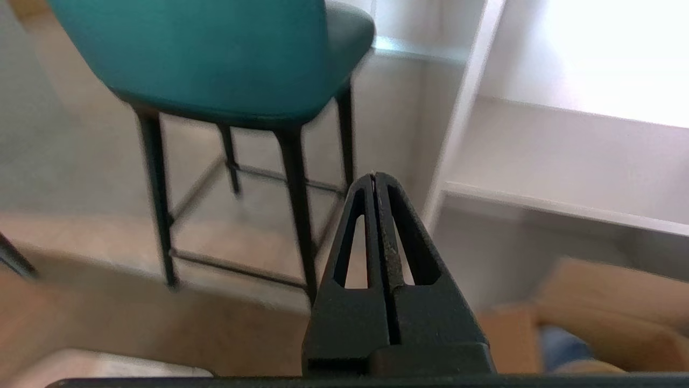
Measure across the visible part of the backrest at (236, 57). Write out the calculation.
True span: about 34.4 cm
Endpoints: (83, 57), (327, 57)
Apparent span = 327 - 83 = 244 px
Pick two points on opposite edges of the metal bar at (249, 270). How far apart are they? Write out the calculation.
True span: about 33.3 cm
Endpoints: (171, 252), (305, 284)
Apparent span = sqrt((305 - 171)^2 + (284 - 252)^2) = 138 px
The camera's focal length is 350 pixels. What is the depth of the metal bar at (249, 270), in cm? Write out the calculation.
Distance from the camera = focal length * true span / apparent span = 350 * 33.3 / 138 = 84.5 cm
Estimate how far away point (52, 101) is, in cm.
140.8
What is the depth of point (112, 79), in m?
0.49
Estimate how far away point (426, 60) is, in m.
2.11
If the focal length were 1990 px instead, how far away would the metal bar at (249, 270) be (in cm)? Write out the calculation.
Distance from the camera = focal length * true span / apparent span = 1990 * 33.3 / 138 = 480.2 cm
